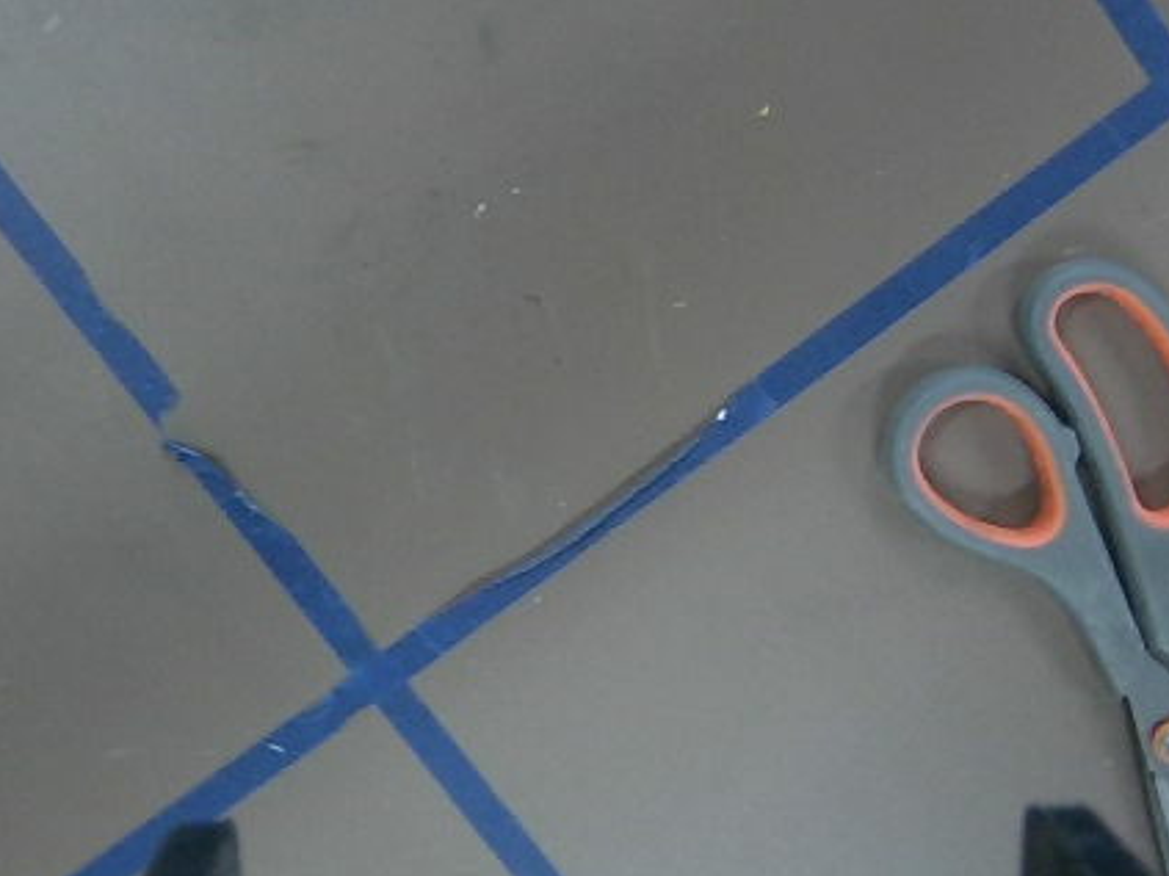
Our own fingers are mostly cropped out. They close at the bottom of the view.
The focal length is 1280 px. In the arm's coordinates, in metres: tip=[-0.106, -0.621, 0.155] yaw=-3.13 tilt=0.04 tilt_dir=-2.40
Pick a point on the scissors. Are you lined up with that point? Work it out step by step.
Scissors: pixel (1115, 554)
Spot straight below the gripper: (563, 563)
Error right in the image: about 0.134 m
Error up in the image: about 0.000 m
Image right, in the arm's axes = (cos(yaw), sin(yaw)) = (cos(-3.13), sin(-3.13)) = (-1.000, -0.012)
Image up, in the arm's axes = (-sin(yaw), cos(yaw)) = (0.012, -1.000)
Move = error right * image right + error up * image up = 0.134 * (-1.000, -0.012) + 0.000 * (0.012, -1.000) = (-0.134, -0.002) m
Goal = tip + move = (-0.106, -0.621) + (-0.134, -0.002) = (-0.240, -0.623) m
Distance to move = sqrt((-0.134)^2 + (-0.002)^2) = 0.134 m
Lined up (within 0.02 m)? 0.134 >= 0.02, so no
